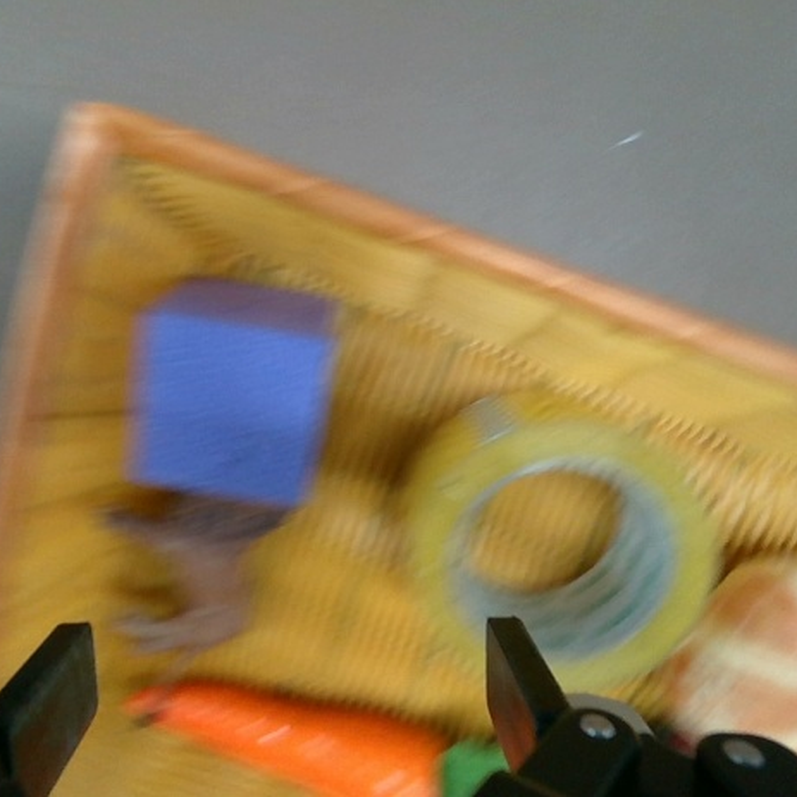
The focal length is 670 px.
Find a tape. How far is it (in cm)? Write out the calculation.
Position in the image: (605, 625)
Edges: (405, 506), (705, 597)
Size in the image = sqrt((705 - 405)^2 + (597 - 506)^2) = 313 px
True size: about 11.4 cm
Distance from the camera = focal length * true size / size in the image = 670 * 11.4 / 313 = 24.4 cm
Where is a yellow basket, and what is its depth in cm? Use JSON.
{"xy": [453, 319], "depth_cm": 25.4}
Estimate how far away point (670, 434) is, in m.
0.274
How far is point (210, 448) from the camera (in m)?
0.217
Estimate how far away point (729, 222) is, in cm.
26.3
